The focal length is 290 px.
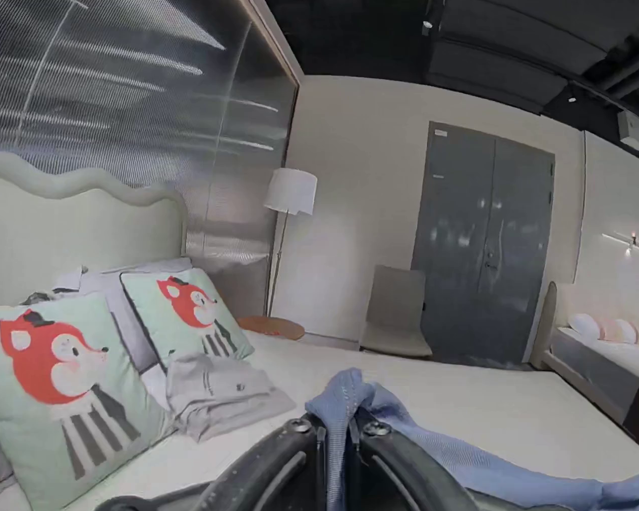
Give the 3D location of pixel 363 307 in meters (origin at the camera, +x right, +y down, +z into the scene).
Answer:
(0.429, 0.500, 2.727)

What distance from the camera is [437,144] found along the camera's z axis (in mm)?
2559

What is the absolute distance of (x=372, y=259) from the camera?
106.51 inches

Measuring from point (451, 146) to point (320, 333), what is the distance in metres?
2.30

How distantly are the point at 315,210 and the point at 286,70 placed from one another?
1455 mm

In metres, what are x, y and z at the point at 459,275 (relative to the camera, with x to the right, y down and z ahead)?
(1.355, 0.177, 2.556)

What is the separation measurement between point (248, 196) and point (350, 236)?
3.421 feet

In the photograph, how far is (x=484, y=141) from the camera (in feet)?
8.05

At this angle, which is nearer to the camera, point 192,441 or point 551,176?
point 192,441

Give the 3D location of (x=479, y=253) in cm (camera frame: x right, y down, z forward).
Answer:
(155.4, -4.8, 251.0)

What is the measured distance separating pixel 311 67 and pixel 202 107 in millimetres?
1930

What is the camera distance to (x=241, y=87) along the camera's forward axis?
179.4 centimetres

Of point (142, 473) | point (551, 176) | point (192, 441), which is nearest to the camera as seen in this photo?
point (142, 473)

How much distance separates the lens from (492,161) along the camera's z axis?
8.031 ft

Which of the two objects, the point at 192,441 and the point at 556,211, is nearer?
the point at 192,441

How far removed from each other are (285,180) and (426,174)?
1414mm

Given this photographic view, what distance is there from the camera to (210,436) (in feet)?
1.79

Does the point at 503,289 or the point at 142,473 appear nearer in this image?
the point at 142,473

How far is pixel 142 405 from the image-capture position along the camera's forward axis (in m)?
0.49

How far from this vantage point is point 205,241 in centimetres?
170.0

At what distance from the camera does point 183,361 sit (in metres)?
0.68

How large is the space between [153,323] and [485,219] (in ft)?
9.17

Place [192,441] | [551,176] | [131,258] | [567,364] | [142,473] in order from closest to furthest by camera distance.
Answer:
[142,473], [192,441], [131,258], [567,364], [551,176]
